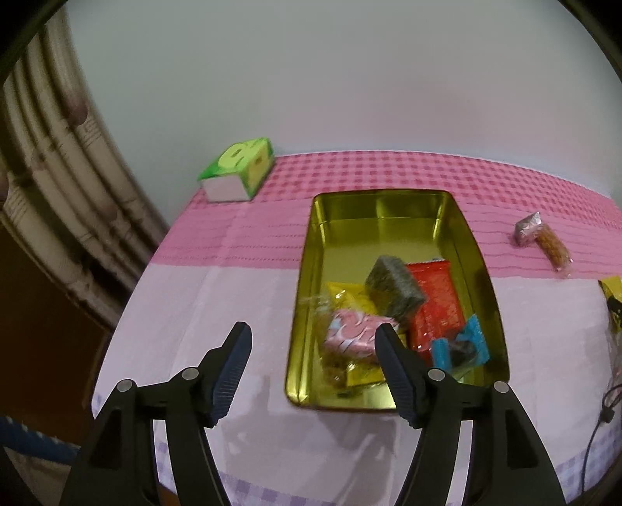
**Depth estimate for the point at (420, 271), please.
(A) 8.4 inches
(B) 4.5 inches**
(A) 8.4 inches

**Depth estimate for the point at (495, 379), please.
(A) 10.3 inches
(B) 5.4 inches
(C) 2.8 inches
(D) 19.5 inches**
(B) 5.4 inches

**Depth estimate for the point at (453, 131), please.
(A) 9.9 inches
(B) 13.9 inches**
(B) 13.9 inches

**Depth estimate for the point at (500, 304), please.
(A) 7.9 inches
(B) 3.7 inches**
(A) 7.9 inches

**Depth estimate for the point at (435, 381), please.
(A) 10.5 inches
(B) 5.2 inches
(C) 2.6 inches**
(C) 2.6 inches

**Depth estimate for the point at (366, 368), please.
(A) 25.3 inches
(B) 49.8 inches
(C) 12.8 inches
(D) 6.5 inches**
(D) 6.5 inches

